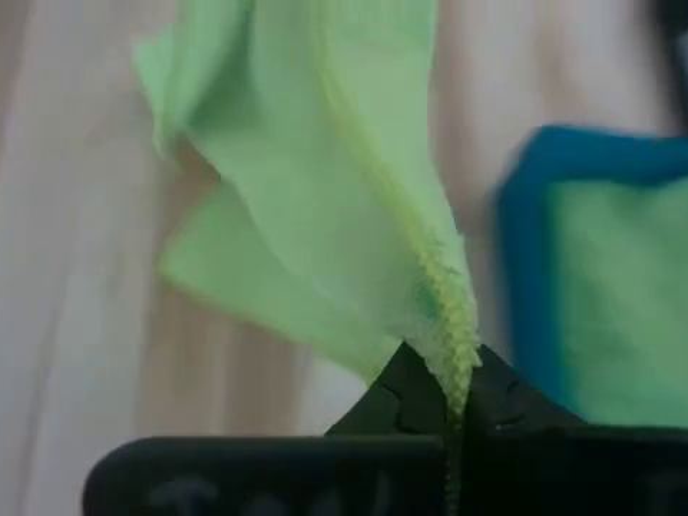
For the spot at (447, 374) and the spot at (192, 317), which is farther from the camera?
[A] the spot at (192, 317) [B] the spot at (447, 374)
Answer:
[A] the spot at (192, 317)
The spot at (202, 181) or the spot at (624, 304), farther from camera?
[A] the spot at (624, 304) [B] the spot at (202, 181)
Answer:
[B] the spot at (202, 181)
Work out how far the spot at (552, 241) is from the camera's viewpoint.
[A] 421 mm [B] 1070 mm [C] 264 mm [D] 671 mm
Answer:
[C] 264 mm
I want to know how far the spot at (202, 181) is from the spot at (624, 304).
[A] 153 mm [B] 91 mm [C] 257 mm [D] 54 mm
Answer:
[C] 257 mm
